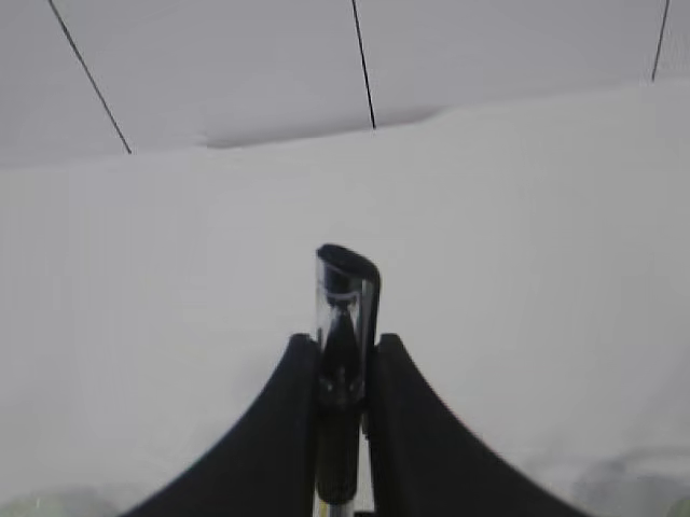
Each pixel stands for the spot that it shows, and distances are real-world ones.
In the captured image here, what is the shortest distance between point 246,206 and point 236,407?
30.4 cm

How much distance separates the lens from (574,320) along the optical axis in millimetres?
477

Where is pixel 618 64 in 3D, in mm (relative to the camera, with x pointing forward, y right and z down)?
(724, 368, -236)

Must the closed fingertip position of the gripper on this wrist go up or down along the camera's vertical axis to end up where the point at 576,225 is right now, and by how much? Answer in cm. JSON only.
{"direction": "up", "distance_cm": 3.9}

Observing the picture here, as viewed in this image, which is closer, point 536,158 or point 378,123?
point 536,158

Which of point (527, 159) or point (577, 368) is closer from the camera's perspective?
point (577, 368)

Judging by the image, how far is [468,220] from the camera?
23.75 inches

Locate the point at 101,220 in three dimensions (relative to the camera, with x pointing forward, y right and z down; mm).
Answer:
(746, -344, -25)

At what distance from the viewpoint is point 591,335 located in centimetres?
46.2

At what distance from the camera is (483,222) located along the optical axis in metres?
0.60

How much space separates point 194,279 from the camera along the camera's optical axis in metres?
0.61

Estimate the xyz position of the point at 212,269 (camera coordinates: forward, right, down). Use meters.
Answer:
(0.622, -0.158, 0.037)

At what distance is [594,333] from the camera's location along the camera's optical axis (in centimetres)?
46.3

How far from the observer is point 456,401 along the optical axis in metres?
0.44

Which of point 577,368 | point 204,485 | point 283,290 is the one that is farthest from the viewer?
point 283,290

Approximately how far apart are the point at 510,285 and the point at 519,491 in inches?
18.87

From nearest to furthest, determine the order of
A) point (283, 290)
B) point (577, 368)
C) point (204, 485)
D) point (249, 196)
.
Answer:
point (204, 485) < point (577, 368) < point (283, 290) < point (249, 196)

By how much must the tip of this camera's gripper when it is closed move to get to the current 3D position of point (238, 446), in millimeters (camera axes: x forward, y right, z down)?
(-47, -14, 4)

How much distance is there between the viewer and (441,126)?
0.76m

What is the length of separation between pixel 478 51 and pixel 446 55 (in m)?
0.04

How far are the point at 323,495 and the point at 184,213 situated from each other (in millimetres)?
649

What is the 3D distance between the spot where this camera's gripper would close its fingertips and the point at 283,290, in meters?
0.46

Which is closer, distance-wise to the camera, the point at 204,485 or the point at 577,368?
the point at 204,485

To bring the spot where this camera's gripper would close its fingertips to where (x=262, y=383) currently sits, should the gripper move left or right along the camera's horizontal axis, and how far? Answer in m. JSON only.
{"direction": "left", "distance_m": 0.077}

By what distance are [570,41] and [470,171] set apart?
0.23 meters

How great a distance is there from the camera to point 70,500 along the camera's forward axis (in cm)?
43.7

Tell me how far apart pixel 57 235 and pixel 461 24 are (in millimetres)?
617
